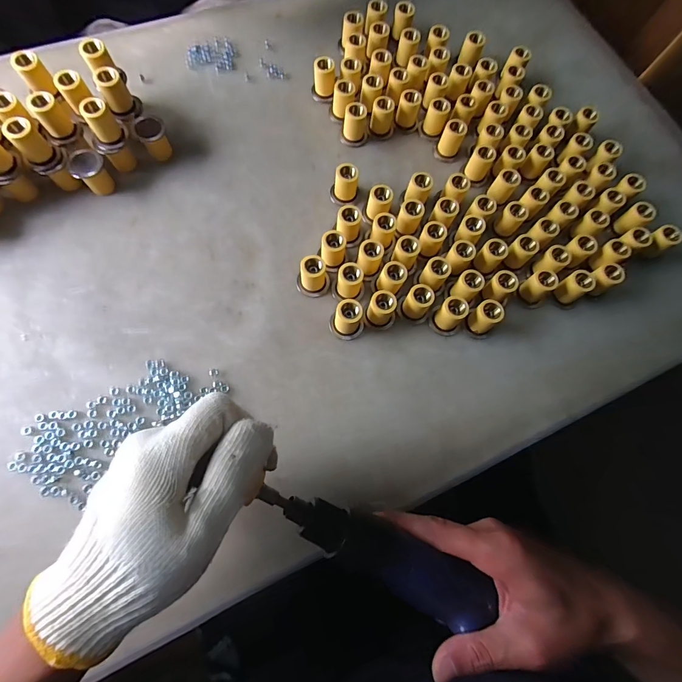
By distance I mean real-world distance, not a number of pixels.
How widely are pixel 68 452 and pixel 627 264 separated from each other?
0.537 m

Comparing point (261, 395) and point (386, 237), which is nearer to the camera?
point (261, 395)

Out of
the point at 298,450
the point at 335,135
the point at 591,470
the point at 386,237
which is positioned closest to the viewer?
the point at 298,450

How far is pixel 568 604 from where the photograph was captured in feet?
0.716

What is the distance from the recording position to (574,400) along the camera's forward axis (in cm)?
32.9

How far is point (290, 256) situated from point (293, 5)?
347 mm

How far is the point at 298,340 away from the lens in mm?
322

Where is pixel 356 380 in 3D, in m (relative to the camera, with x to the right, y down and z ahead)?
(0.013, 0.034, 0.313)

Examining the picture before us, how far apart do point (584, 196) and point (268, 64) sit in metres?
0.369

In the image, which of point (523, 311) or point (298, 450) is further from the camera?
point (523, 311)

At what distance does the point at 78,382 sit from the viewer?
30.2 centimetres

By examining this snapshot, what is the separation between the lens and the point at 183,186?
0.368 meters

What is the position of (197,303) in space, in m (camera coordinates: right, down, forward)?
(-0.131, -0.035, 0.332)

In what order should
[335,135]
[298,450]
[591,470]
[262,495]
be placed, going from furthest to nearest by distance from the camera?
[591,470] > [335,135] > [298,450] > [262,495]

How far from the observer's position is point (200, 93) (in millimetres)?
398

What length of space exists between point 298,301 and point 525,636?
28.5 cm

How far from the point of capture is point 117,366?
308 mm

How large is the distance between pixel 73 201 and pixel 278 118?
223 millimetres

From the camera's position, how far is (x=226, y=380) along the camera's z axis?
308mm

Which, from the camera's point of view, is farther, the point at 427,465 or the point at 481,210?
the point at 481,210

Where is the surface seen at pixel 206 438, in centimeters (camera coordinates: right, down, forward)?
(-7.0, 5.1, 18.9)

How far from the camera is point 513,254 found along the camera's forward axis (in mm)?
349

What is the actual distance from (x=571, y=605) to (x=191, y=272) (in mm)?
377
